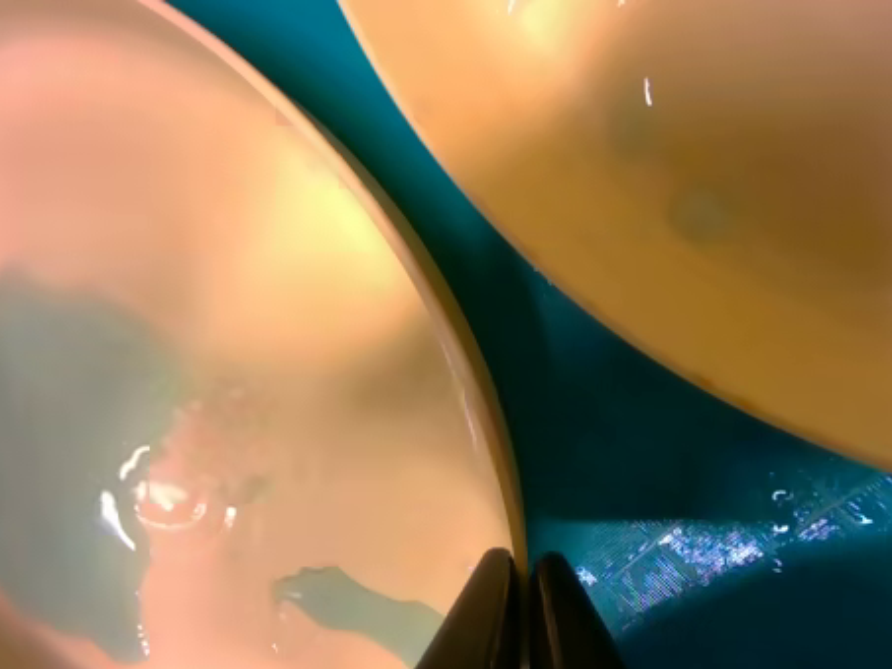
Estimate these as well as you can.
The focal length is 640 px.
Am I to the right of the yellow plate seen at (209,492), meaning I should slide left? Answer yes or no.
Yes
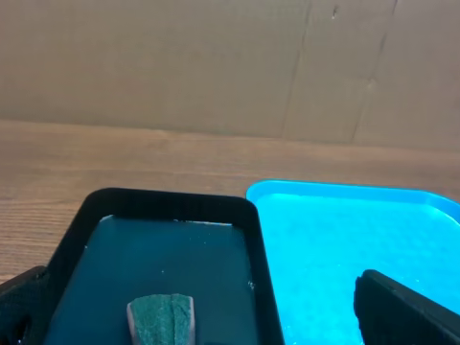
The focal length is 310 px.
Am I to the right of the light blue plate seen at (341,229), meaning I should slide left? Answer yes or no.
No
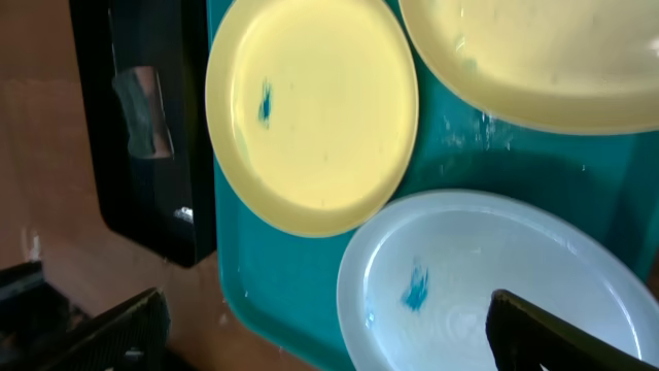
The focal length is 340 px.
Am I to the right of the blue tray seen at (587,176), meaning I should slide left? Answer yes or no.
No
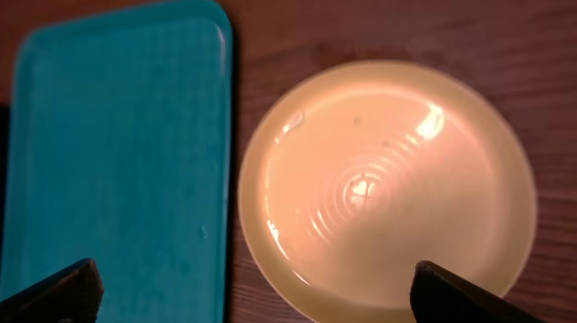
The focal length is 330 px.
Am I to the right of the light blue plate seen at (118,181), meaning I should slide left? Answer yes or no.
Yes
